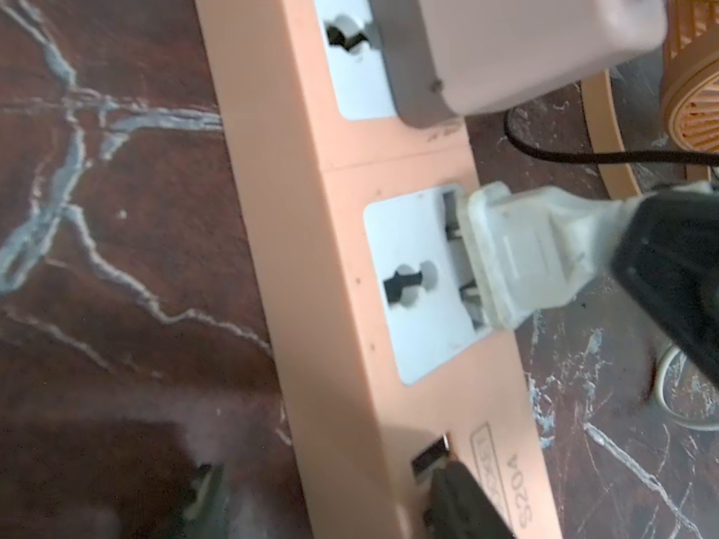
For the log: distance between the surface at <445, 303> and the surface at <253, 122>? In millimeters, please.
around 54 mm

For the log: distance between the surface at <649, 40> and the surface at <241, 222>? In millimeters, please.
around 84 mm

For the log: distance between the surface at <64, 128> and the surface at <19, 210>? In millimeters, please.
around 17 mm

depth of the surface at <241, 222>
In millimeters, please.
around 112 mm

what depth is the surface at <649, 40> at
In millimeters, please.
around 80 mm

Work out how far the surface at <64, 128> is from the camera's viewpoint. In millimeters, please.
around 88 mm

